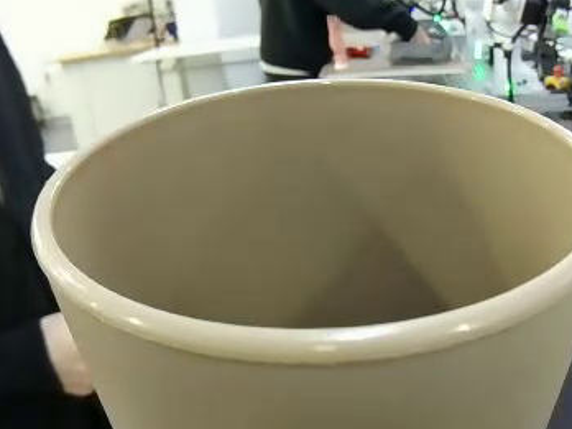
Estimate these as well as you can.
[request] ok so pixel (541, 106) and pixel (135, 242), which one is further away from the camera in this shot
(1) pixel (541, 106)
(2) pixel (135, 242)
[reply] (1)
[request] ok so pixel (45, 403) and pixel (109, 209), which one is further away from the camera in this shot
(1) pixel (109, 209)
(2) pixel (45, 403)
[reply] (2)
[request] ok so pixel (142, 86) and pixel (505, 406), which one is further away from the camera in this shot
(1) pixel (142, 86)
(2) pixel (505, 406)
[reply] (1)
